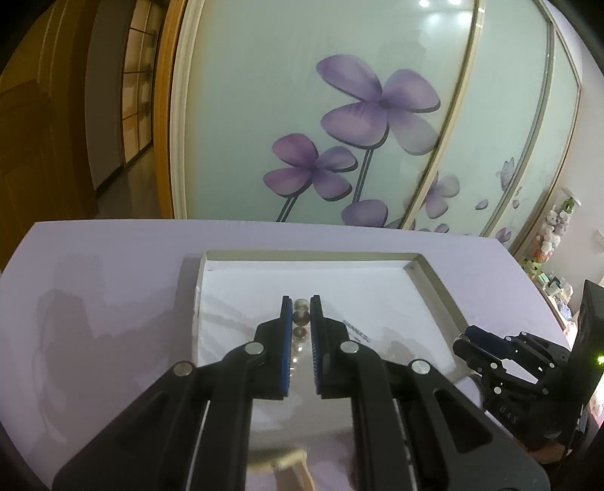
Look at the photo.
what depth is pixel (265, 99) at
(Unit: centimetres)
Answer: 48.0 cm.
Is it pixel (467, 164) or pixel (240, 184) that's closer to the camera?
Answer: Pixel (240, 184).
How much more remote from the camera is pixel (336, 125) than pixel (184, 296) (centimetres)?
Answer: 35.5 cm.
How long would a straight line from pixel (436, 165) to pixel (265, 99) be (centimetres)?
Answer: 61.4 cm.
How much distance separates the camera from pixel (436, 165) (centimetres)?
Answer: 69.1 cm.
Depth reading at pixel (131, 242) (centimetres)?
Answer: 24.4 cm.
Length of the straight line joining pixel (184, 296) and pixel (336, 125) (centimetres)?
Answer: 56.2 cm.
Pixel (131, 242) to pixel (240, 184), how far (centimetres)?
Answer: 42.1 cm.
